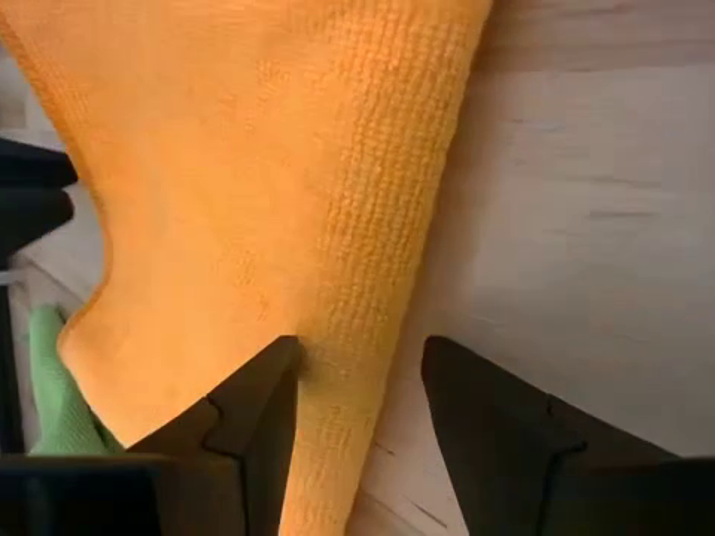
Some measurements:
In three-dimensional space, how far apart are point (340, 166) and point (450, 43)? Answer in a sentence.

The real-world distance between point (340, 166) and point (450, 43) is approximately 3.2 cm.

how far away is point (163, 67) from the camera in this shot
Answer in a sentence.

The range from the camera to point (163, 67) is 14.3 cm.

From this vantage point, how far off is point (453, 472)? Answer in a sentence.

From the viewpoint of this photo, point (453, 472) is 9.2 cm away.

